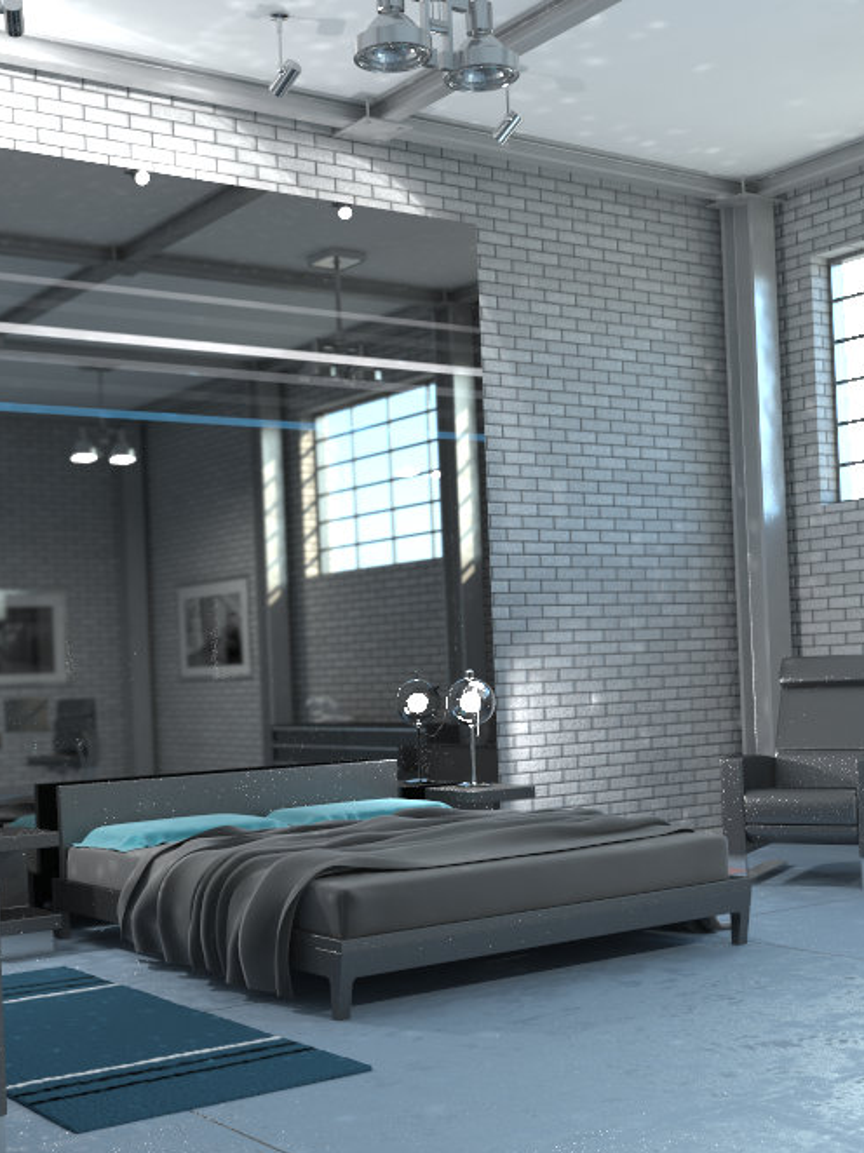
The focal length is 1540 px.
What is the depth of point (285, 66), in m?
6.737
